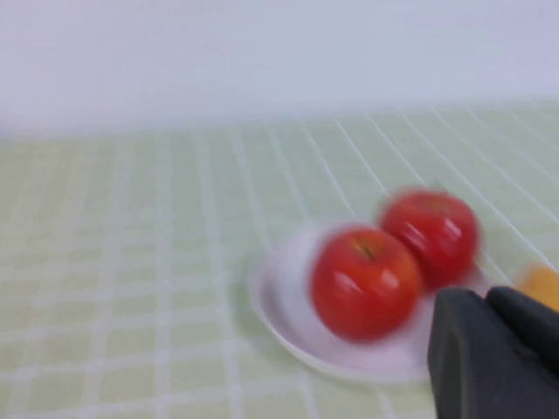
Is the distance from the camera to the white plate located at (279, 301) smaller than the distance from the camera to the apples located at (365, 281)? no
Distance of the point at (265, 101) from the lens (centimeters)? About 78.0 centimeters from the camera.
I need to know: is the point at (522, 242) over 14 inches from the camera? yes
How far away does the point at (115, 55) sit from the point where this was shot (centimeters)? Approximately 72.1 centimeters.
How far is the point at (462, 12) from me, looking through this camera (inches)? Estimated at 29.0 inches.
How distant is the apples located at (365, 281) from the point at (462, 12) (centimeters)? About 54.5 centimeters, straight-line.
